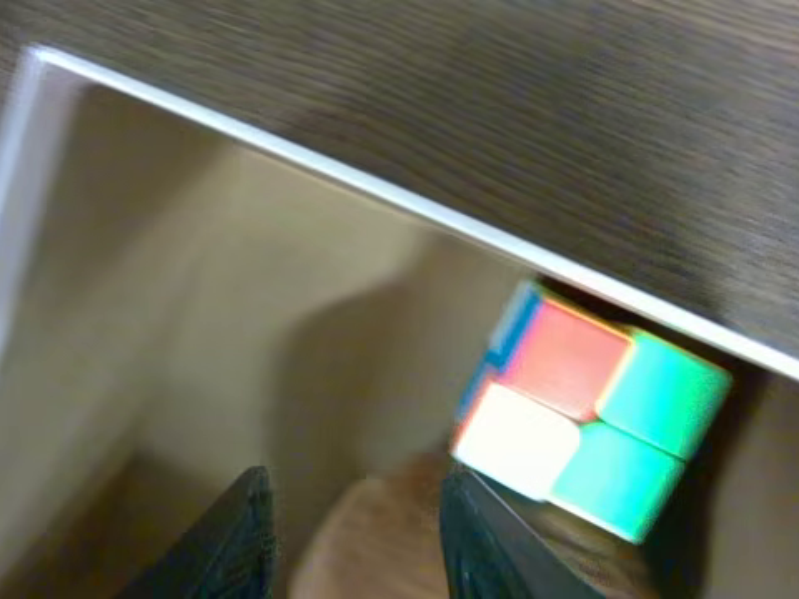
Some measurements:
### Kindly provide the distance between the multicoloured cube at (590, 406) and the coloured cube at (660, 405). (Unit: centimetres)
1.8cm

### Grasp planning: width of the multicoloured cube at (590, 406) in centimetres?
5.7cm

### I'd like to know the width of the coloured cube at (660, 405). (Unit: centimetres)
Approximately 2.5cm.

